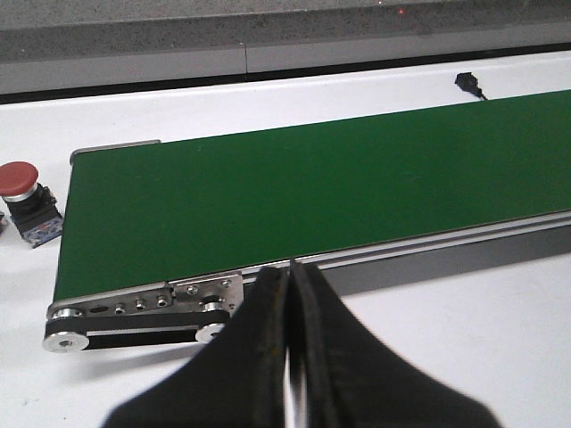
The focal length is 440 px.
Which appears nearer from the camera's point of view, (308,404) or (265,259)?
(308,404)

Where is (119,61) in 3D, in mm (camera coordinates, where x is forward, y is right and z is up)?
(540, -205, 162)

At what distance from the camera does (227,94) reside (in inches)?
22.53

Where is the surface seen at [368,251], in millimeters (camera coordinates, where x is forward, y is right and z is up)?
(338, 64, -45)

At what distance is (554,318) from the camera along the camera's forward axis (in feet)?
1.214

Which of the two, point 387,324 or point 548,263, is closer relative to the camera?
point 387,324

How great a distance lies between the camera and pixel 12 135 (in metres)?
0.508

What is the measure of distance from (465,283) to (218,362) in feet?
1.201

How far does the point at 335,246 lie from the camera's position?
0.333 metres

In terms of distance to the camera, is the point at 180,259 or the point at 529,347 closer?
the point at 180,259

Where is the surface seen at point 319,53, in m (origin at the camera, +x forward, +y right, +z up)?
(0.591, 0.045, 0.189)

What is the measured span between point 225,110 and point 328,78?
153 millimetres

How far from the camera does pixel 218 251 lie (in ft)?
1.073

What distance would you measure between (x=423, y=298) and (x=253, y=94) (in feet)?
1.099

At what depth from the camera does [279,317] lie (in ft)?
0.301

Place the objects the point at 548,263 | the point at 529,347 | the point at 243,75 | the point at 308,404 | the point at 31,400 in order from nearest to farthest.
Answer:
the point at 308,404
the point at 31,400
the point at 529,347
the point at 548,263
the point at 243,75

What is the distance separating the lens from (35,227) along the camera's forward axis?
39.4cm

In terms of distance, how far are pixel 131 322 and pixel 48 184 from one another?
0.773 feet

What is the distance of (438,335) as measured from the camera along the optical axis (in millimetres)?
359

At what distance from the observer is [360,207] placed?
35.9 cm

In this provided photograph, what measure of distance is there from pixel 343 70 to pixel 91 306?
46.0cm

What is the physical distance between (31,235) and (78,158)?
8.2 centimetres

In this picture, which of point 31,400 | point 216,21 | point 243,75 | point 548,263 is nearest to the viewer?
point 31,400
